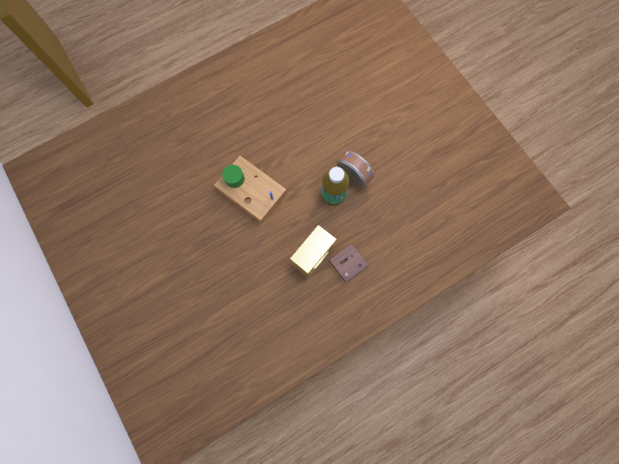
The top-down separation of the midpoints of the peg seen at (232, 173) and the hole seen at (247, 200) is 6.0 cm.
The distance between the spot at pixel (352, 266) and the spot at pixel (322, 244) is 9.5 cm.
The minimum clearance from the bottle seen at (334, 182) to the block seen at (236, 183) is 7.9 cm.
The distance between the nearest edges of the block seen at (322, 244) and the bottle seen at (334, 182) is 7.1 cm.
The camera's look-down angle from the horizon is 76°.
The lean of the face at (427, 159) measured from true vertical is 90°.
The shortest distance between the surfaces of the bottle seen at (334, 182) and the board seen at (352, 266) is 9.5 cm.
